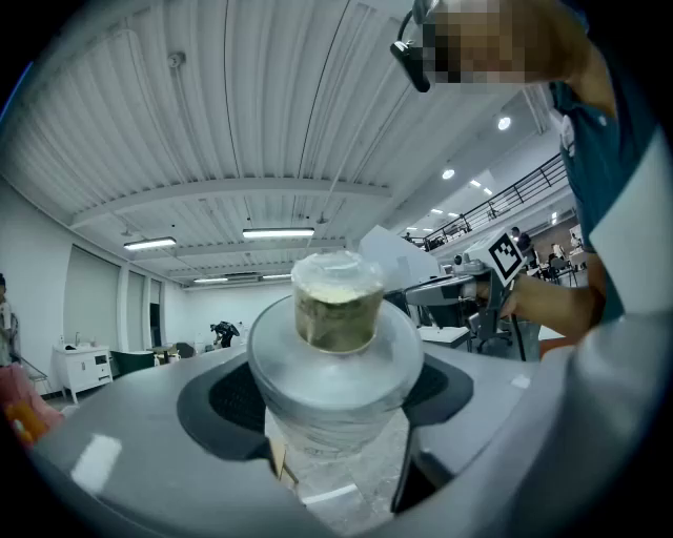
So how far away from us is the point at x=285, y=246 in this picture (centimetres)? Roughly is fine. About 358 cm
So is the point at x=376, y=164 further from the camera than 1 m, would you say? Yes
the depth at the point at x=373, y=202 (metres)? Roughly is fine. About 2.53 m
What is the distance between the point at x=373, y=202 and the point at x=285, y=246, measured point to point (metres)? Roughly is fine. About 2.15 m
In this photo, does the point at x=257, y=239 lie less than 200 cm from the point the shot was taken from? No
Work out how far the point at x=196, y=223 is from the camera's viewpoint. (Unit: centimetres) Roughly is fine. About 221 cm
